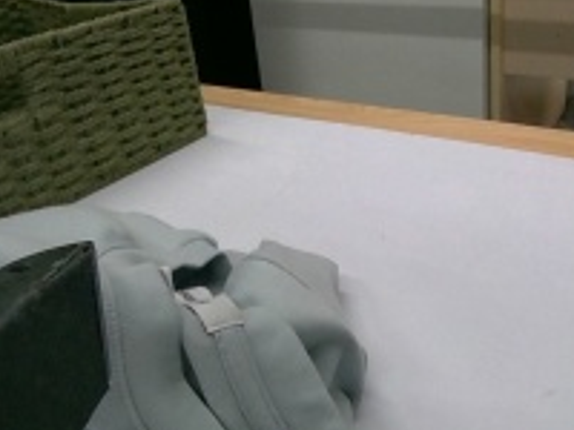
Input: Camera-wise, the spot at <457, 10> or the small white label at <208, 313>, which is closer? Return JSON.
Output: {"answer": "small white label at <208, 313>"}
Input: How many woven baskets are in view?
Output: Just one
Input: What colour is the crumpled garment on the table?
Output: The garment is a pale blue-grey.
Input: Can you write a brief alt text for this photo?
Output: Crumpled garment beside a woven basket
